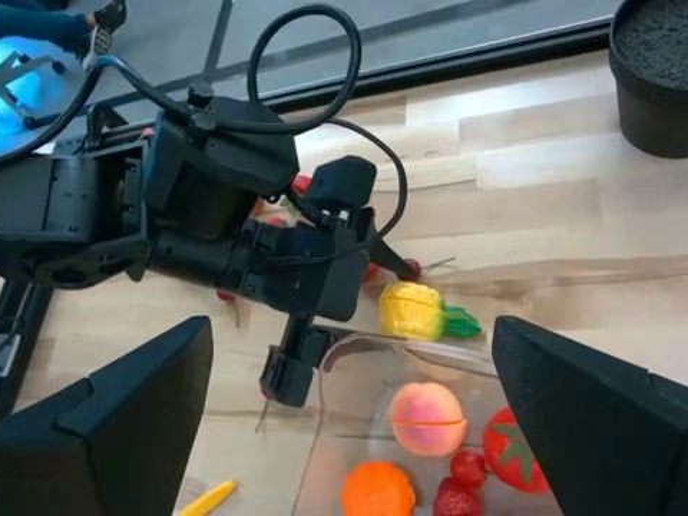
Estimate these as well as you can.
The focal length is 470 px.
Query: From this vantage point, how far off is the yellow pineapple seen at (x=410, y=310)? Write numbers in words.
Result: Three hundred seventy-three millimetres
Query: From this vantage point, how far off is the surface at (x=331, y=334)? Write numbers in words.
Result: Three hundred forty-two millimetres
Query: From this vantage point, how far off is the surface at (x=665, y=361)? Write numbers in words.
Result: Three hundred thirty-three millimetres
